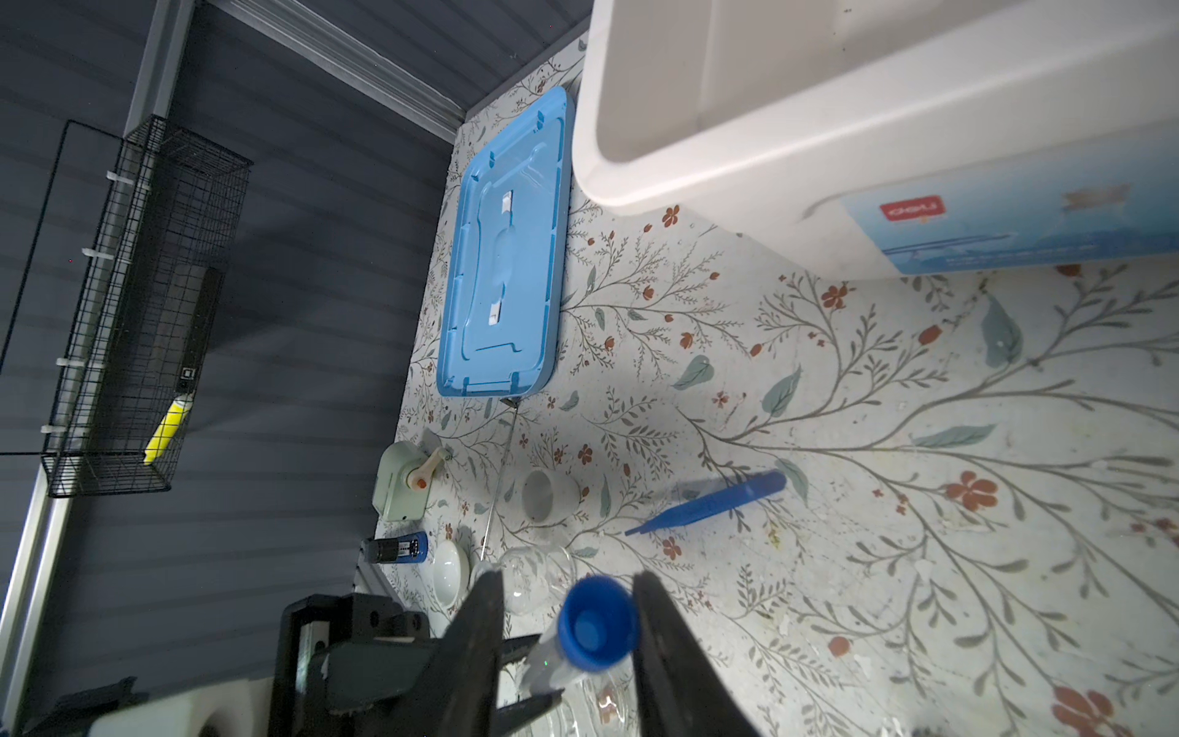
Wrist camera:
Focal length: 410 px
Side to side, the width of the blue cap near [599, 615] is about 1.6 cm.
Measured in 3D, the distance from the blue cap near [599, 615] to the small white dish near [452, 569] is 44.9 cm.
